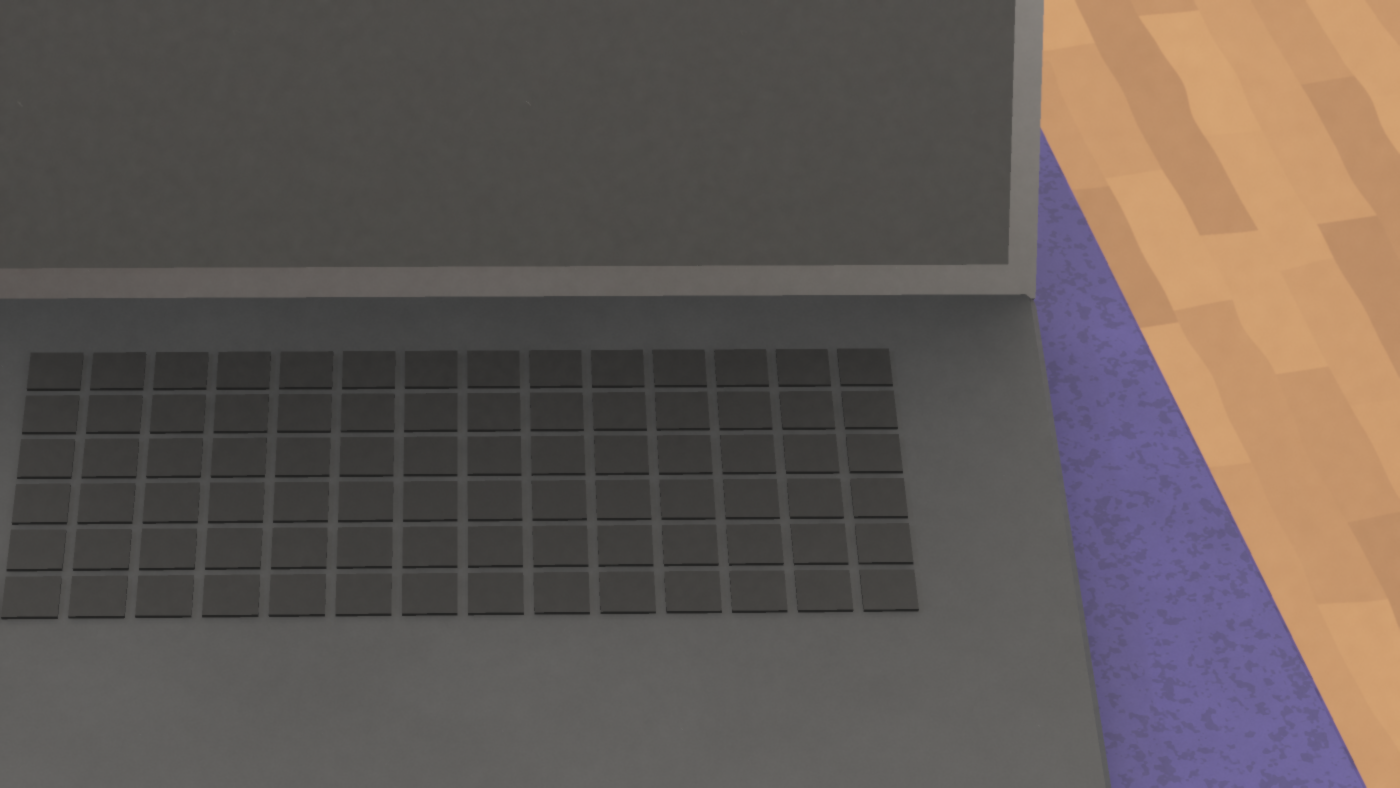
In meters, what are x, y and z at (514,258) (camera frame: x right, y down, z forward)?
(-0.058, -0.042, 1.256)

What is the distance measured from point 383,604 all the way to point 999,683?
0.178 meters

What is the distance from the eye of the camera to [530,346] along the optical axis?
4.078 ft

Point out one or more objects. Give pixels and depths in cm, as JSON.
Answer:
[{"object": "laptop", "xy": [530, 398], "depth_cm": 122.5}]

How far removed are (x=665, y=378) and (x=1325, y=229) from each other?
150.6 cm

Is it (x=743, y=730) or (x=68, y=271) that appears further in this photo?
(x=68, y=271)

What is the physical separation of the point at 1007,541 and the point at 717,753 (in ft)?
0.398

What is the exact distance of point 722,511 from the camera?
1.194 meters

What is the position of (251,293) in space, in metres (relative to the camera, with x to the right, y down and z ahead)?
(-0.139, -0.031, 1.255)

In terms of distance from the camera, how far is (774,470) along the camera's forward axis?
3.955 ft

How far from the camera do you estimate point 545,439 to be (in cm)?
121.2

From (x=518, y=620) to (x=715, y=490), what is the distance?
0.079m

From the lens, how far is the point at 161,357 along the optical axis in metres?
1.232

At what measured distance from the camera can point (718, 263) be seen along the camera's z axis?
1.260 metres

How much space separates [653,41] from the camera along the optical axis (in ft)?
4.075

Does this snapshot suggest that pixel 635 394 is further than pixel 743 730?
Yes

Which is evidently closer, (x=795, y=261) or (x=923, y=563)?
(x=923, y=563)

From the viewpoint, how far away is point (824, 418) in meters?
1.223
